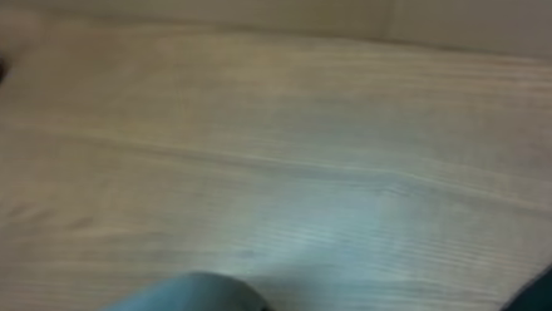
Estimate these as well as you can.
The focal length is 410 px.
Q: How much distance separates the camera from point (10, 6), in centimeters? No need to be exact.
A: Approximately 52 cm.
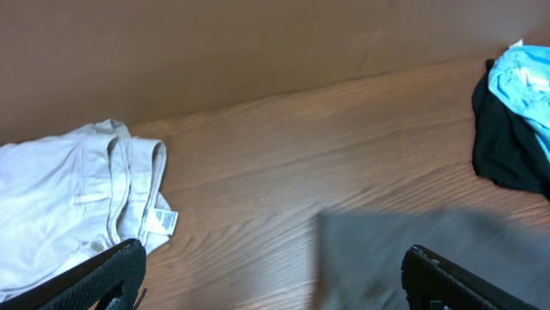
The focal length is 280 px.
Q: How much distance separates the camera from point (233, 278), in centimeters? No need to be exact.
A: Approximately 44 cm.
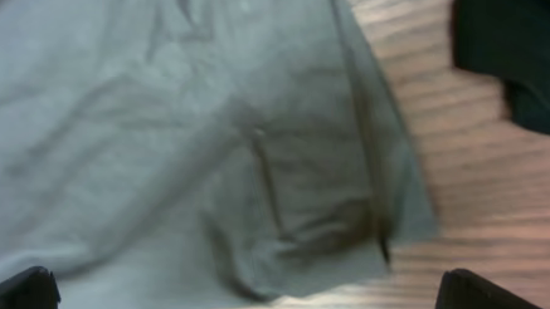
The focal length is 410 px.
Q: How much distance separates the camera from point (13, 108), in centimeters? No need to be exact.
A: Approximately 24 cm.
